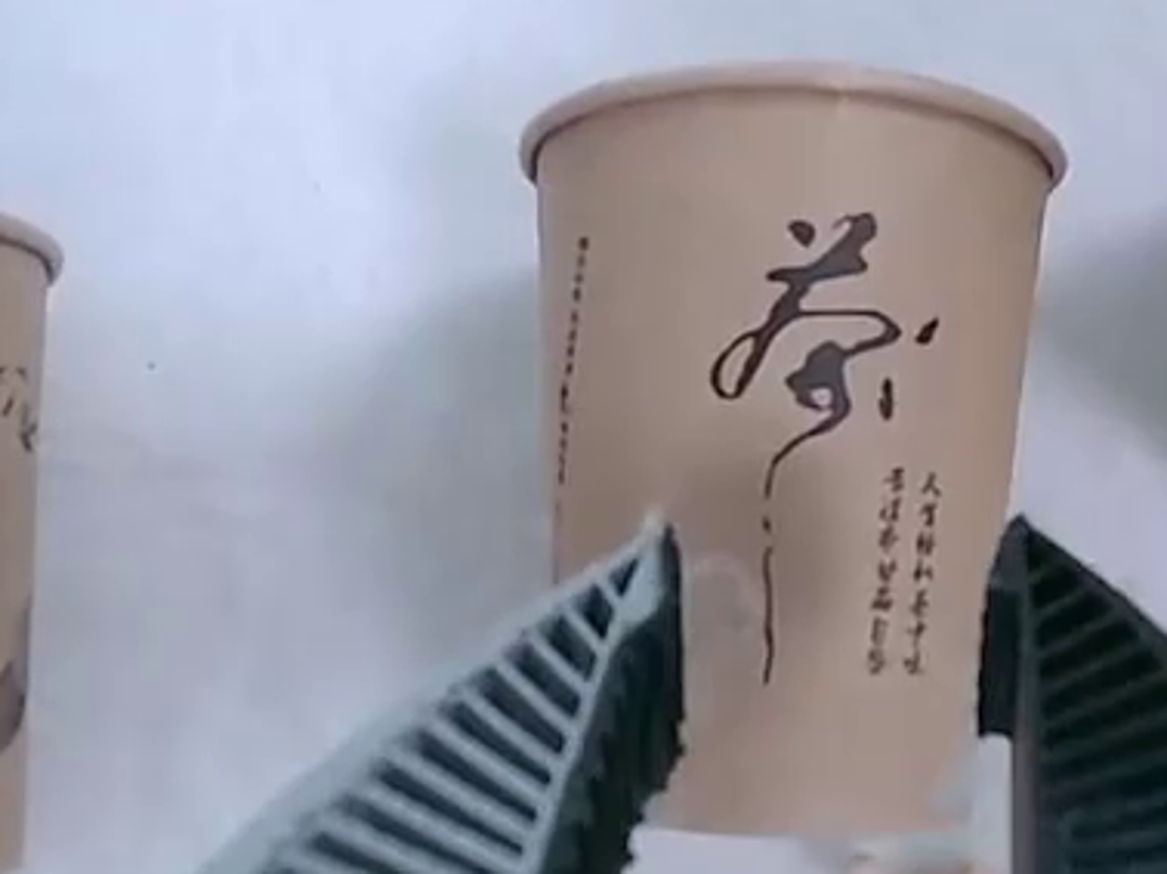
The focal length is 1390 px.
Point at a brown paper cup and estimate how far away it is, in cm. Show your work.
Position in the image: (794, 248)
Edges: (791, 69), (791, 832)
Span in the image = 832 - 69 = 763 px
Physical span ~ 8.3 cm
Distance = focal length * physical span / span in the image = 1390 * 8.3 / 763 = 15.1 cm
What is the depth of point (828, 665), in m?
0.152
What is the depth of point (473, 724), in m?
0.104
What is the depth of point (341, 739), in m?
0.211
